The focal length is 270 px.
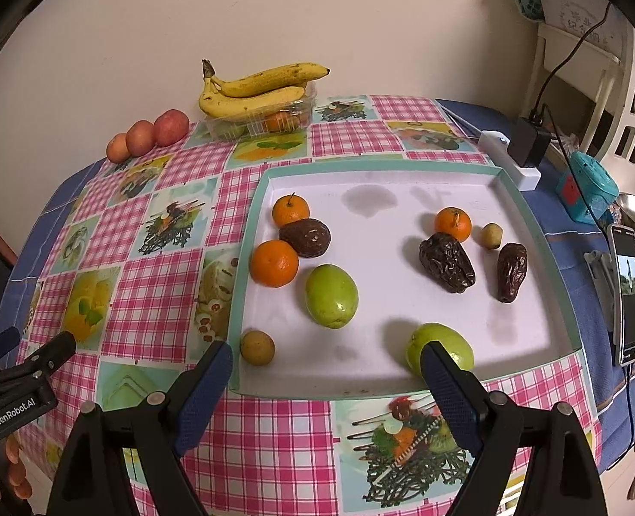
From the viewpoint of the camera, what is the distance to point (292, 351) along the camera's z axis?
0.193m

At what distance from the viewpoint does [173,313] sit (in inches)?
8.85

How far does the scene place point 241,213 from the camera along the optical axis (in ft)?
0.958

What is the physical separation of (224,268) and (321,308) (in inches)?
4.72

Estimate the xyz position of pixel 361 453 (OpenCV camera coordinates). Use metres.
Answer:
(0.030, 0.135, 0.144)

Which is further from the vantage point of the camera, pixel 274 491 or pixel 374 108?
pixel 374 108

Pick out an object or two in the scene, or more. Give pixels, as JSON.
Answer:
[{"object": "propped phone", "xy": [627, 290]}, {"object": "teal toy", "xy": [588, 188]}]

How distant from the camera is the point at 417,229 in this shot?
0.809ft

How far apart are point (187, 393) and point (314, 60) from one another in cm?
54.9

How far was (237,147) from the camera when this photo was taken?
37.6 cm

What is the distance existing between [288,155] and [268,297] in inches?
8.12

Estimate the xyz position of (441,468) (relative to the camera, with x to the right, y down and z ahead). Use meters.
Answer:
(0.087, 0.149, 0.127)

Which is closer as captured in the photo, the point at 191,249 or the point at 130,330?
the point at 130,330

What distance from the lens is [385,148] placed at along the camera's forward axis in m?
0.325

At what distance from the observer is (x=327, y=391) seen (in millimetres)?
174

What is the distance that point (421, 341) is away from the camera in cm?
15.8

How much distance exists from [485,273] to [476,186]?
130mm

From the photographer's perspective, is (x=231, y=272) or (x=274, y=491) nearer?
(x=274, y=491)
